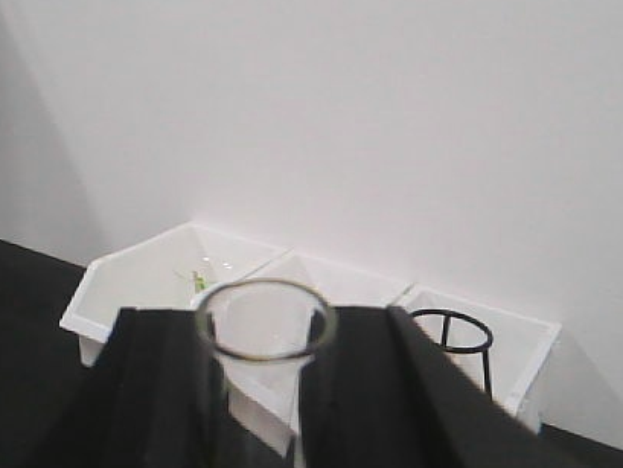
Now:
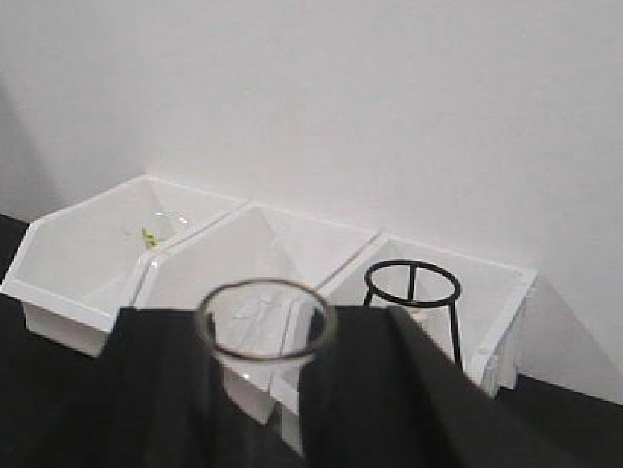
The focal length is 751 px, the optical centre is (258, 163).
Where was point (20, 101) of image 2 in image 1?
[75, 150]
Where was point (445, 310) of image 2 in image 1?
[478, 356]
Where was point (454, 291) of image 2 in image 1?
[487, 340]
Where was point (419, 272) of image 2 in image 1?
[453, 321]
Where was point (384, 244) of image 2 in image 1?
[418, 295]
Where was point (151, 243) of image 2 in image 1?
[201, 285]
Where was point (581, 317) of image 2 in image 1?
[601, 370]
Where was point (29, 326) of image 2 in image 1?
[84, 360]
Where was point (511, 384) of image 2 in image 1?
[535, 430]
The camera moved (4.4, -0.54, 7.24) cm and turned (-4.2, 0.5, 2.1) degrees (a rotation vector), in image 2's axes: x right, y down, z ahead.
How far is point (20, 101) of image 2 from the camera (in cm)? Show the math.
Same point in image 1: (75, 150)
Lens distortion: small
Without the rotation = (75, 150) rotated by (4.2, -0.5, -2.1) degrees = (66, 102)
Disparity in x = 66 − 20 = 46 px
Pixels from centre = 66 − 258 = -192 px
Depth = (focal length × move right − pixels from centre × move ahead) / disparity = (751 × 4.4 − (-192) × 7.24) / 46 = (3304.4 − (-1390.08)) / 46 = 4694.48 / 46 = 102.1 cm
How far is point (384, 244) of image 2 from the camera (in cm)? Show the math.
Same point in image 1: (418, 295)
Lens distortion: small
Without the rotation = (418, 295) rotated by (4.2, -0.5, -2.1) degrees = (413, 233)
Disparity in x = 413 − 384 = 29 px
Pixels from centre = 413 − 258 = 155 px
Depth = (focal length × move right − pixels from centre × move ahead) / disparity = (751 × 4.4 − 155 × 7.24) / 29 = (3304.4 − 1122.2) / 29 = 2182.2 / 29 = 75.2 cm
